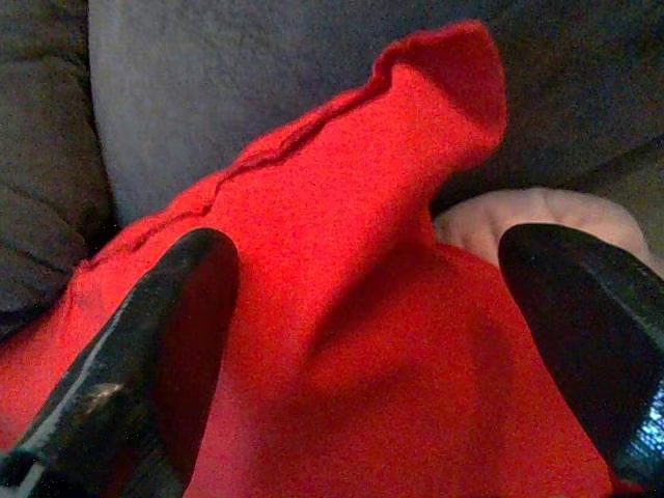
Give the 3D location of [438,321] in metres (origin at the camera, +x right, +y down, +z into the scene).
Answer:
(0.028, 0.021, 0.112)

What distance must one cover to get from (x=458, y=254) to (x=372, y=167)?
0.04 meters

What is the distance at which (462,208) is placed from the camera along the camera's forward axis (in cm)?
18.4

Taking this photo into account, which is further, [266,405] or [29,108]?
[29,108]

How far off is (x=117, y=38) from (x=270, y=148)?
0.471 ft

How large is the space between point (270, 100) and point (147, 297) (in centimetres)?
10.3

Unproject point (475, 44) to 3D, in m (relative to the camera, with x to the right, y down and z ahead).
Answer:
(0.033, -0.046, 0.097)

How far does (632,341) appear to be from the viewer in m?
0.06

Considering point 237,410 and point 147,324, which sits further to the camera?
point 237,410

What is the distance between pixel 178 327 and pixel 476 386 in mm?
79

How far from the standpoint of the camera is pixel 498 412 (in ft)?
0.36

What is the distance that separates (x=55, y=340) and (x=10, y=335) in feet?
0.19

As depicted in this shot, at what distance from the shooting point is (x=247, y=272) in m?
0.10

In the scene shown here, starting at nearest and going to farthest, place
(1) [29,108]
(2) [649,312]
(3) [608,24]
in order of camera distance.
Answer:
1. (2) [649,312]
2. (3) [608,24]
3. (1) [29,108]

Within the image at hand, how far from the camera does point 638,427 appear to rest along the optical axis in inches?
2.46

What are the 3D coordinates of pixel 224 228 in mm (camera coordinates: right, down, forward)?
(-30, -4, 115)

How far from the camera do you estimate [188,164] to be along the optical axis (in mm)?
181

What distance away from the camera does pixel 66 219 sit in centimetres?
23.5

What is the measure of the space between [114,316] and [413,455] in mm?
79

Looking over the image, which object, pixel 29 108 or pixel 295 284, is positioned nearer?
pixel 295 284

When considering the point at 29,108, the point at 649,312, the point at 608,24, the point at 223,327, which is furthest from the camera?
the point at 29,108

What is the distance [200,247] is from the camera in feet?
0.28

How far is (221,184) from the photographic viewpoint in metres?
0.13
